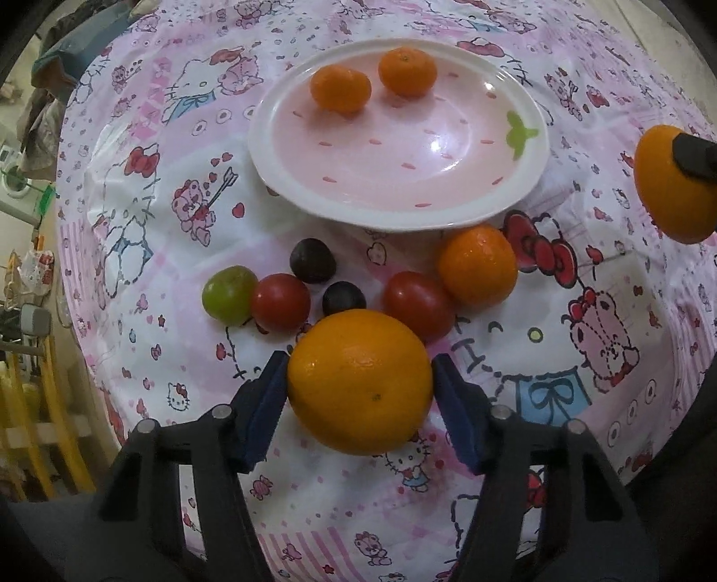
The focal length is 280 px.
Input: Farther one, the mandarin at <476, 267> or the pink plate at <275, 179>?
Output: the pink plate
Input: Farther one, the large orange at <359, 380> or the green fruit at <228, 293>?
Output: the green fruit
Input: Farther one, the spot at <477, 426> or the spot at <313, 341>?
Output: the spot at <313, 341>
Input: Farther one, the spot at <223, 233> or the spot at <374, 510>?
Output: the spot at <223, 233>
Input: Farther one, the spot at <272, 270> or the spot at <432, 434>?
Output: the spot at <272, 270>
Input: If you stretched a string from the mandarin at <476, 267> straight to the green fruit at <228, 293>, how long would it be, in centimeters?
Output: ~11.9 cm
